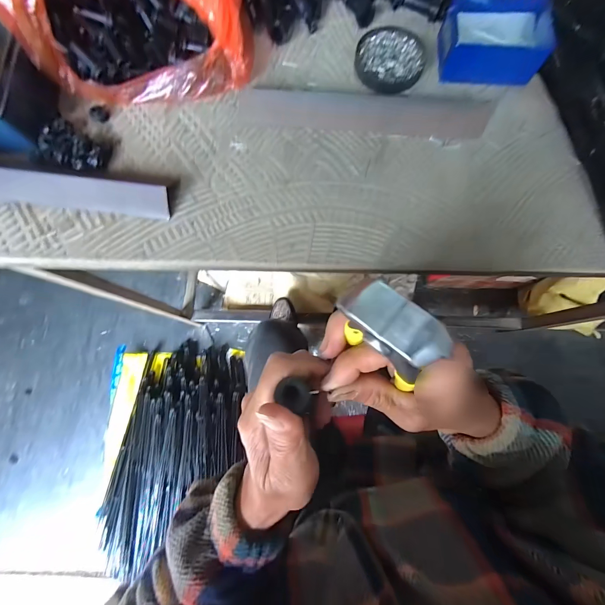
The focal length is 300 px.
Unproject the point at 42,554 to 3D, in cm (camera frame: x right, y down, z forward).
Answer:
(-87.5, 84.8, 100.5)

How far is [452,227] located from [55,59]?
48.0cm

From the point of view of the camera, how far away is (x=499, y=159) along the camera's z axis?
0.355 metres

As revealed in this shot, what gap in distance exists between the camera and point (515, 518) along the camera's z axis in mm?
236

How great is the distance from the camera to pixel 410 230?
0.332 meters

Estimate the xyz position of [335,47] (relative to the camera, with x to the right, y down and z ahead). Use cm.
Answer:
(4.3, -33.3, 39.0)

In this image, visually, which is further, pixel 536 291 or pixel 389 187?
pixel 536 291

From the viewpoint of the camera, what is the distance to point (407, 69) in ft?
1.225

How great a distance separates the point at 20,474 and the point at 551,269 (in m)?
1.586

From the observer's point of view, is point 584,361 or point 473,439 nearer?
point 473,439

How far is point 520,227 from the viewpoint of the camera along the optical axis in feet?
1.097

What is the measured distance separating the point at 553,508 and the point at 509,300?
1102 mm

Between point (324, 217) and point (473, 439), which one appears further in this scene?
point (324, 217)

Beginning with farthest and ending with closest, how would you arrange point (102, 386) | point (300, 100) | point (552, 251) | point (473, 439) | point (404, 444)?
point (102, 386) > point (404, 444) > point (300, 100) > point (552, 251) > point (473, 439)

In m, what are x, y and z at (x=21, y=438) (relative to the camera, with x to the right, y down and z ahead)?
(-1.013, 0.489, 1.078)

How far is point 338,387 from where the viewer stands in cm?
16.0

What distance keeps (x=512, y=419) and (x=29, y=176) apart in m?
0.518

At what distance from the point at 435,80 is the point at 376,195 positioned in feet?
0.591

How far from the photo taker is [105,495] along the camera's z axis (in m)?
1.011

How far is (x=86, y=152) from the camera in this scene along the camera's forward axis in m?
0.334

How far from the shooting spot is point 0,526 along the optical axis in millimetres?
1022

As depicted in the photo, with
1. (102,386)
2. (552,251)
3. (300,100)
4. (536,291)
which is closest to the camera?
(552,251)

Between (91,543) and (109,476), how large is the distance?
0.684 ft
